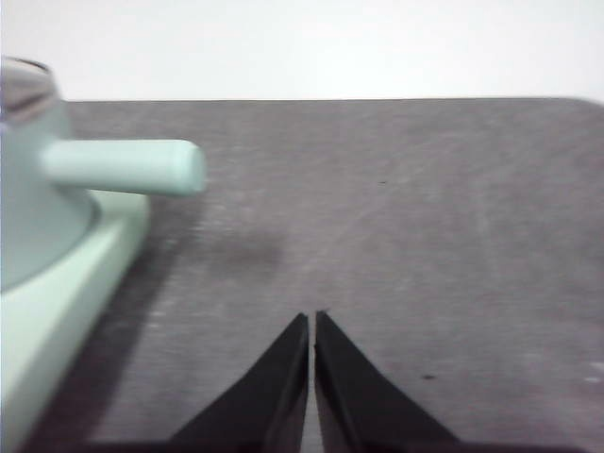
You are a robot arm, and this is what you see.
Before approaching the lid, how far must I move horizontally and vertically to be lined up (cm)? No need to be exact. Translate 15 centimeters to the left and 6 centimeters up.
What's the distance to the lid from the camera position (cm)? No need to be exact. It's 22 centimeters away.
